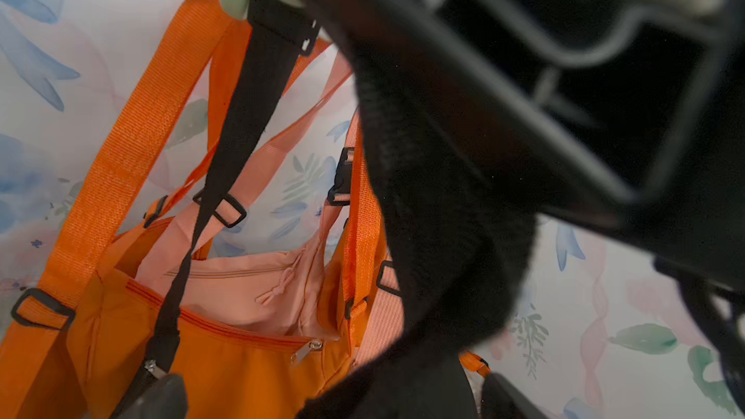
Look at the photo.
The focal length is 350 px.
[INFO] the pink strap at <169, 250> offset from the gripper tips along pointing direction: 23cm.
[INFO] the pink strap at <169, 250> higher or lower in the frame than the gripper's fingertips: Higher.
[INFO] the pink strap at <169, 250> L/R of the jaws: Left.
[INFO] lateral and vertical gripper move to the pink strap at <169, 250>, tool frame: Left 17cm and down 13cm.
